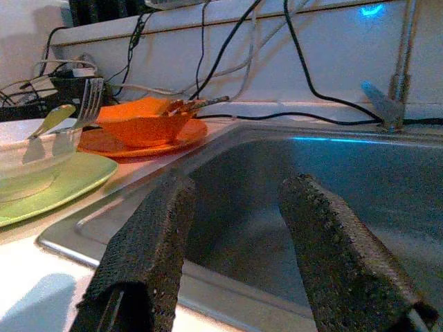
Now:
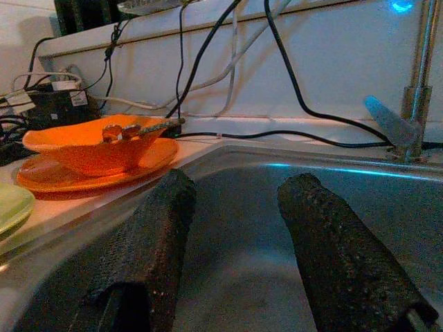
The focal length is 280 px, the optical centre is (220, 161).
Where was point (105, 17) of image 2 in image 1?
[121, 10]
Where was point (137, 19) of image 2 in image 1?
[159, 12]
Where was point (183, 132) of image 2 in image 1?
[202, 114]
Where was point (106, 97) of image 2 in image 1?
[123, 83]
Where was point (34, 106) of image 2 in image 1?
[56, 91]
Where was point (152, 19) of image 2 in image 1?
[174, 14]
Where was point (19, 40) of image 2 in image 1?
[35, 28]
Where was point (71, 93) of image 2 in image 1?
[91, 80]
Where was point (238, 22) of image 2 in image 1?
[256, 19]
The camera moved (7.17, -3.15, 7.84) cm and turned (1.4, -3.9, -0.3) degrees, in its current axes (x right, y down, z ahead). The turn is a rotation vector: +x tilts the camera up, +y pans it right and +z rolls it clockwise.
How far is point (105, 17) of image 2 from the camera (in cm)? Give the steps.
In image 1: (121, 10)
Lens distortion: small
Without the rotation = (121, 10) rotated by (-1.4, 3.9, 0.3) degrees = (144, 21)
Shift in x = 144 - 105 = 39 px
Pixels from centre = 144 - 220 = -76 px
Depth = (focal length * move right - pixels from centre * move ahead) / shift = (280 * 7.17 - (-76) * 7.84) / 39 = (2007.6 - (-595.84)) / 39 = 2603.44 / 39 = 66.8 cm
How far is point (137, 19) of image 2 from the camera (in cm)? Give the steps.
In image 1: (159, 12)
Lens distortion: small
Without the rotation = (159, 12) rotated by (-1.4, 3.9, 0.3) degrees = (180, 22)
Shift in x = 180 - 137 = 43 px
Pixels from centre = 180 - 220 = -40 px
Depth = (focal length * move right - pixels from centre * move ahead) / shift = (280 * 7.17 - (-40) * 7.84) / 43 = (2007.6 - (-313.6)) / 43 = 2321.2 / 43 = 54.0 cm
